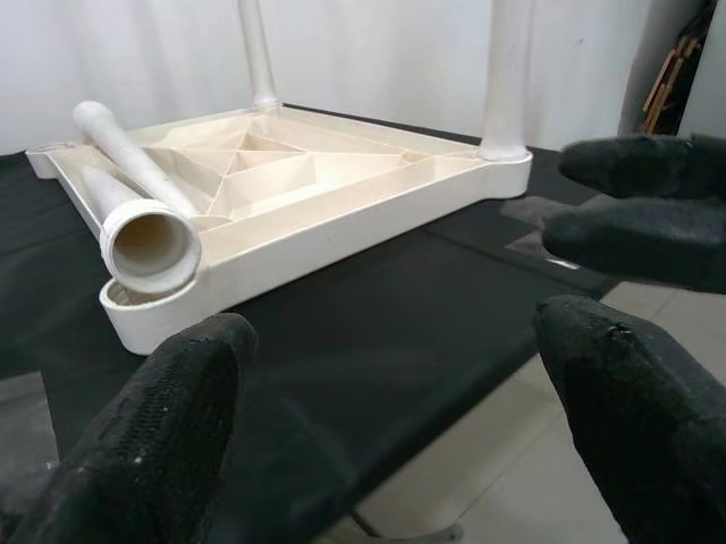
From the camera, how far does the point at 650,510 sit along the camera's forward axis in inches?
2.57

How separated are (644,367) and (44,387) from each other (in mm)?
288

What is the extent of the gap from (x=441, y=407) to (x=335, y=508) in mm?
72

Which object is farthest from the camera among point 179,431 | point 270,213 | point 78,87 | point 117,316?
point 78,87

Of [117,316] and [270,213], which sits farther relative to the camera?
[270,213]

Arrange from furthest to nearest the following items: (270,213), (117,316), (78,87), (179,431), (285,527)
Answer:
(78,87) → (270,213) → (117,316) → (285,527) → (179,431)

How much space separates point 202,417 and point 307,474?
14.3 centimetres

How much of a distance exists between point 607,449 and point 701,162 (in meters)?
0.163

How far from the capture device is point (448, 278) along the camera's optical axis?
12.73 inches

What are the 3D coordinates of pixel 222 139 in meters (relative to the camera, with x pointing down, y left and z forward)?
(-0.175, 0.193, 0.615)

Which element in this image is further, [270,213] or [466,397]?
[270,213]

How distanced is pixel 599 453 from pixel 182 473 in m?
0.065

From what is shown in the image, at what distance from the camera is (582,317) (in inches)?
3.29

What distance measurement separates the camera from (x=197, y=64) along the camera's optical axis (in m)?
0.867

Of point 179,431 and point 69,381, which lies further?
point 69,381

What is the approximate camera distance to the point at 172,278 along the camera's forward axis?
256mm

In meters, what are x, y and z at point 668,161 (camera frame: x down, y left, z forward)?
(-0.045, -0.124, 0.190)

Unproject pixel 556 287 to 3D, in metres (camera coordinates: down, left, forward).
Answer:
(0.011, -0.124, 0.306)

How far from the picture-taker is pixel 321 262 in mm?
332

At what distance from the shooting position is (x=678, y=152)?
0.187 meters

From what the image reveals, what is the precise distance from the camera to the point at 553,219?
0.151 metres

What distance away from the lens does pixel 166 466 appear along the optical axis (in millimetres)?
61

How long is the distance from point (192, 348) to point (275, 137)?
1.843 feet
